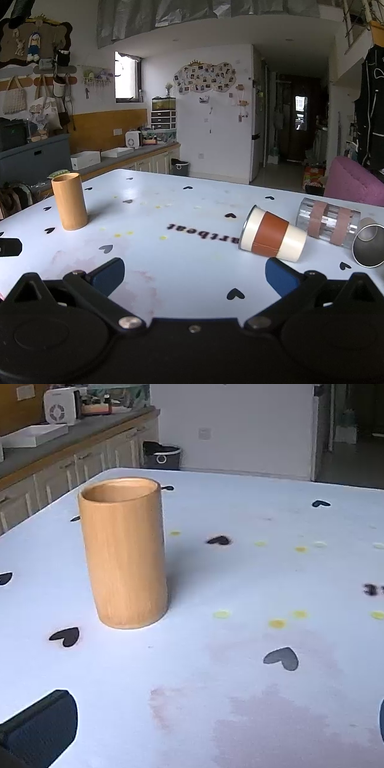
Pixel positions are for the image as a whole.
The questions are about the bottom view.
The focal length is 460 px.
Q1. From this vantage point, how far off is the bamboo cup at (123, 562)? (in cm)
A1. From where the picture was taken, the bamboo cup at (123, 562) is about 36.8 cm away.

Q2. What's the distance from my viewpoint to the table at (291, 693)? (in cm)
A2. The table at (291, 693) sits 32.6 cm from the camera.

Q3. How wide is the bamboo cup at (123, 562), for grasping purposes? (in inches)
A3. A gripper closing on the bamboo cup at (123, 562) needs an opening of about 2.6 in.

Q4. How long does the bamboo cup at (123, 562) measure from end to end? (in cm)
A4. Measured along its longest side, the bamboo cup at (123, 562) is about 13.4 cm.

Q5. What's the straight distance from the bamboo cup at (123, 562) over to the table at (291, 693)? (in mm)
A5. The distance separating the bamboo cup at (123, 562) and the table at (291, 693) is roughly 168 mm.

